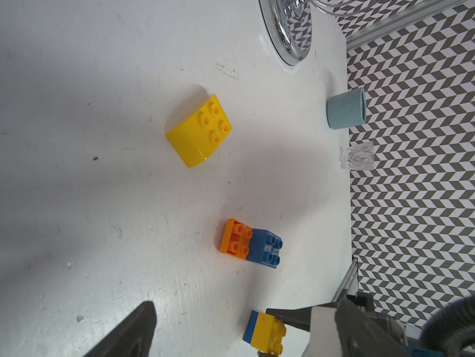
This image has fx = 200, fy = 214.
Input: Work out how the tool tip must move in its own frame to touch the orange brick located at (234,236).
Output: right by 0.2 centimetres, down by 4.2 centimetres and forward by 9.7 centimetres
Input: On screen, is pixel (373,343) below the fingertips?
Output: yes
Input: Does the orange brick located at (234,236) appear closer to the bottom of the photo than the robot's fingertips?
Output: no
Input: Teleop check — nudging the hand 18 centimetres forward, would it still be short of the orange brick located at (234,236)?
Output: no
